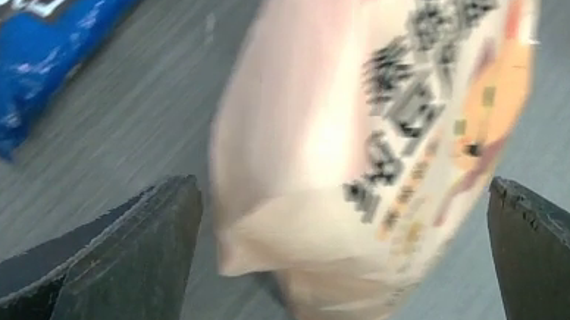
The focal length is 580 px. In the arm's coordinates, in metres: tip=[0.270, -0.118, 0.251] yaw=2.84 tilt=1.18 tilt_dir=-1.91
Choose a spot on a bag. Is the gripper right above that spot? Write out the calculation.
Bag: pixel (378, 87)
Going straight down, the gripper lands at: (316, 255)
Gap right in the image: about 0.014 m
Gap up in the image: about 0.041 m
Image right, in the arm's axes = (cos(yaw), sin(yaw)) = (cos(2.84), sin(2.84)) = (-0.955, 0.297)
Image up, in the arm's axes = (-sin(yaw), cos(yaw)) = (-0.297, -0.955)
Move = gap right * image right + gap up * image up = 0.014 * (-0.955, 0.297) + 0.041 * (-0.297, -0.955) = (-0.026, -0.035) m
New position = tip + move = (0.270, -0.118) + (-0.026, -0.035) = (0.244, -0.153) m
Length of the move = sqrt((-0.026)^2 + (-0.035)^2) = 0.044 m
Lined up (within 0.02 m)? 0.044 >= 0.02, so no
